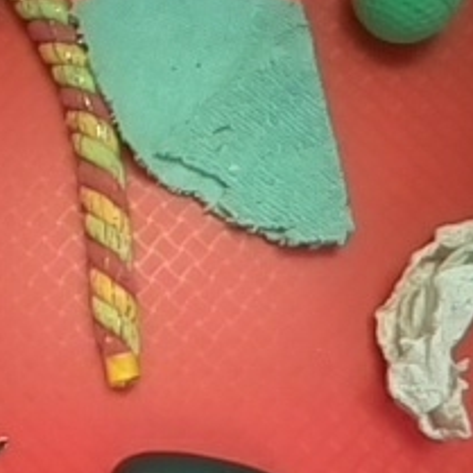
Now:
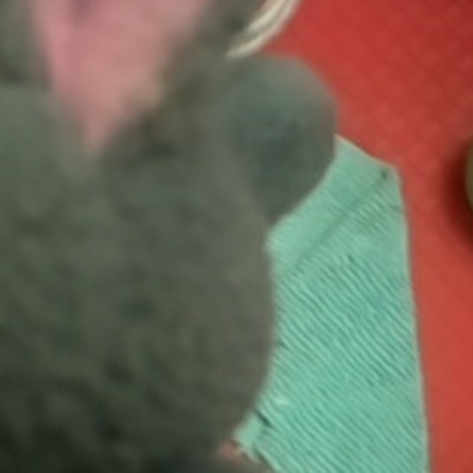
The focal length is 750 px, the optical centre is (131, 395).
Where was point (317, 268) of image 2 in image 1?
[249, 73]
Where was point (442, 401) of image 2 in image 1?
[356, 164]
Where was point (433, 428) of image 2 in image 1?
[351, 184]
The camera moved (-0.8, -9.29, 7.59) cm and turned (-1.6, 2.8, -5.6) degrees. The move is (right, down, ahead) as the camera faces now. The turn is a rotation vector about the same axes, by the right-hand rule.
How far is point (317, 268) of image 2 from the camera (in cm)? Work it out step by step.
In image 1: (249, 73)
Lens distortion: too large to triangulate
Depth by eye ~ 21.0 cm
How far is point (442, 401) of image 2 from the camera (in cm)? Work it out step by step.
In image 1: (356, 164)
Lens distortion: small
With the camera's turn undone = (356, 164) rotated by (1.6, -2.8, 5.6) degrees = (341, 166)
Parallax in y = 166 - 401 = -235 px
Pixels from centre = 166 - 395 = -229 px
Depth = (focal length * move down - pixels from centre * move ahead) / parallax = (750 * (-9.29) - (-229) * 7.59) / (-235) = (-6967.5 - (-1738.11)) / (-235) = -5229.39 / (-235) = 22.3 cm
